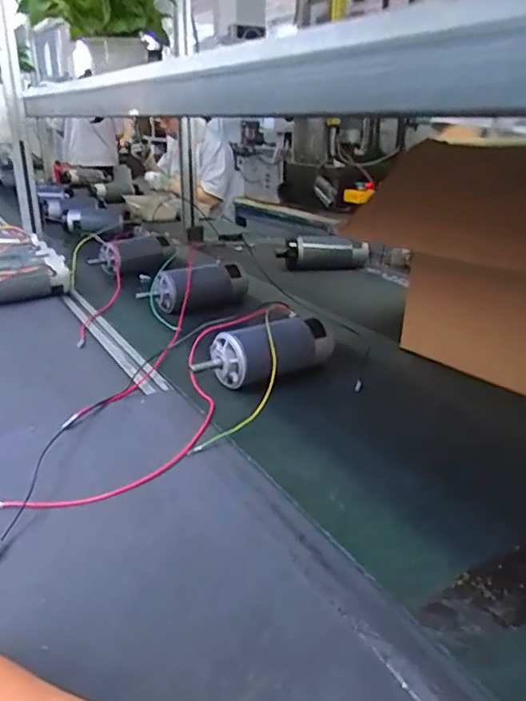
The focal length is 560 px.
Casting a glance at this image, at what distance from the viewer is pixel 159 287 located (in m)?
1.138

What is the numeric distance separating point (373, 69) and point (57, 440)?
0.534 m

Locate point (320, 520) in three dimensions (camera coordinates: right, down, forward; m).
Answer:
(0.056, 0.166, 0.540)

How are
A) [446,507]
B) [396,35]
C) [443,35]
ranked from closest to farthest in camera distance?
[443,35] < [396,35] < [446,507]

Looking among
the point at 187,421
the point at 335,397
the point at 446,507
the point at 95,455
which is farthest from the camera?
the point at 335,397

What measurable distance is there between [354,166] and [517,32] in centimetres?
156.3

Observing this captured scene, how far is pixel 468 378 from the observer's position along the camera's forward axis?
0.832 meters

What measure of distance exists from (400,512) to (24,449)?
1.416 ft

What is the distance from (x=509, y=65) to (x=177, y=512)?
0.458 metres

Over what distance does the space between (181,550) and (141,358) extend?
46.2 cm

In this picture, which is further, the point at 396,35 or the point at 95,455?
the point at 95,455

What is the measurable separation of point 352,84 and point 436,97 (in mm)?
77

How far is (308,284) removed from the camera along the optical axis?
1451 millimetres

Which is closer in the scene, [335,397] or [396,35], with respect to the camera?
[396,35]

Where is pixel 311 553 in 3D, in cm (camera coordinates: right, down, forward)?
(4.3, 18.1, 49.6)

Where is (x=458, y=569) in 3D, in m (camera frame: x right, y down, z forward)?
(0.170, 0.191, 0.484)

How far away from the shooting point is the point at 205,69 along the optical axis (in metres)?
0.552

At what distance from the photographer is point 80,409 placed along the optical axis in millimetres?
722

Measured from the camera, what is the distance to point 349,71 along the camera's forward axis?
0.369 m

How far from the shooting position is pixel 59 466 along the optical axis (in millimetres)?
623

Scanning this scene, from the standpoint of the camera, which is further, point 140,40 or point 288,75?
point 140,40

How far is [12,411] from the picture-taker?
74.2cm

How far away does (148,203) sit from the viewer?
234.6 centimetres
